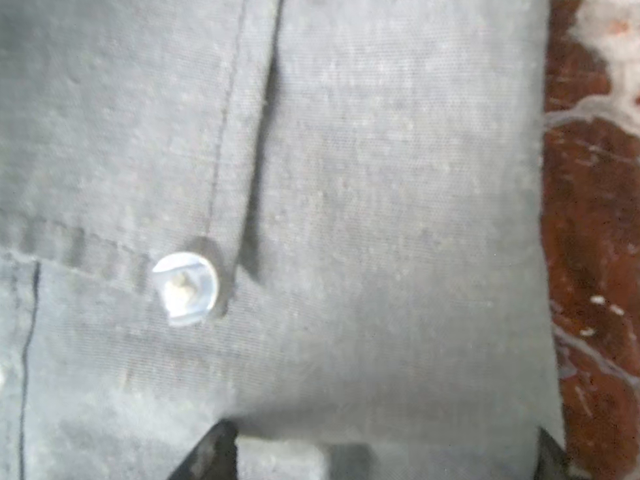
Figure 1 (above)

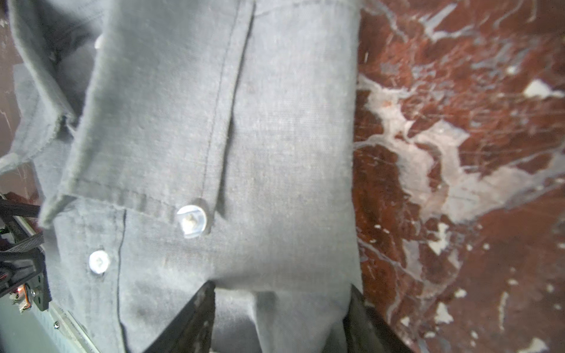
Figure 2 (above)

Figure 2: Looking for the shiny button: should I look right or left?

Left

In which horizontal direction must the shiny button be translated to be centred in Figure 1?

Right

